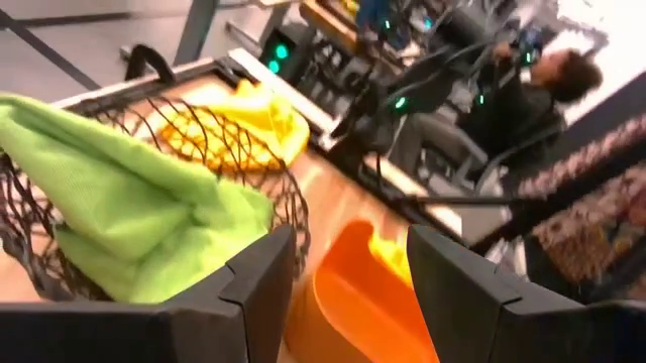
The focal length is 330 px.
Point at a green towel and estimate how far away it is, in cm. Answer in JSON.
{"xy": [163, 220], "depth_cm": 34.3}
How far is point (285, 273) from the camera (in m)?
0.089
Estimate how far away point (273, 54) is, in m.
2.254
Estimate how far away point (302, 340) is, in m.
0.374
